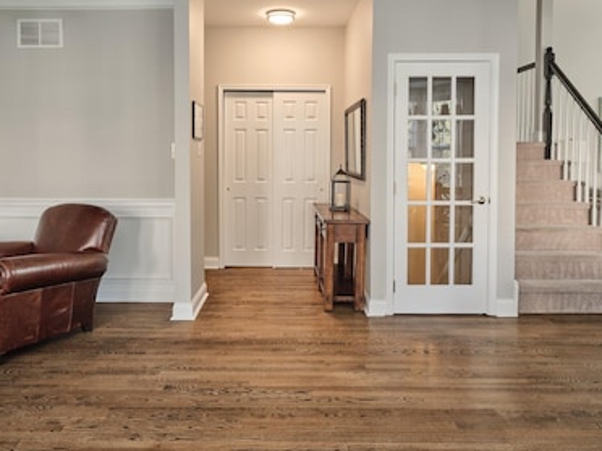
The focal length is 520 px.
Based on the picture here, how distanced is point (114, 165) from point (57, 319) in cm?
159

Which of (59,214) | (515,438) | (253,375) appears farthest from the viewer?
(59,214)

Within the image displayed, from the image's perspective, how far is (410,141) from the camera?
419cm

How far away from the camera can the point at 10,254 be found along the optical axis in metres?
3.88

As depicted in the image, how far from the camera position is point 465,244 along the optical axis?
4284mm

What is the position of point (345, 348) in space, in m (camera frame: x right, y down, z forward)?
(0.29, 0.81, 3.55)

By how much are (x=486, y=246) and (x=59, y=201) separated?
366 cm

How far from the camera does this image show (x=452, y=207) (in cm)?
426

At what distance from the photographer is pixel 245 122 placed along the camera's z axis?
19.5 feet

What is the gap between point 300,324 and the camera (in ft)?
13.3

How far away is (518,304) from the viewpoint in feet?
14.3

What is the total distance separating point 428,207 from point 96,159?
2.87 m

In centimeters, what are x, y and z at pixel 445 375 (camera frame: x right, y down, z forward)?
(83, 86, 310)

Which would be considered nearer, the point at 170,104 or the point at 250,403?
the point at 250,403

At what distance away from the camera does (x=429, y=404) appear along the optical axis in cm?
273

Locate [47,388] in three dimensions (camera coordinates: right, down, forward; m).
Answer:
(-1.37, 0.88, 2.85)

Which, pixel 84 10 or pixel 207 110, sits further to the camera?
pixel 207 110

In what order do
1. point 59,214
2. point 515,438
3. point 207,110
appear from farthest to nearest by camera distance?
point 207,110 → point 59,214 → point 515,438

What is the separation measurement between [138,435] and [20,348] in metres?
1.49

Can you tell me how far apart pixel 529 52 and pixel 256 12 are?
3.66 meters

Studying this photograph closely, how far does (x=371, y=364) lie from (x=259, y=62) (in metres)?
3.78

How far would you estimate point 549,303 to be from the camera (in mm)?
4404

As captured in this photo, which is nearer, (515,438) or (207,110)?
(515,438)
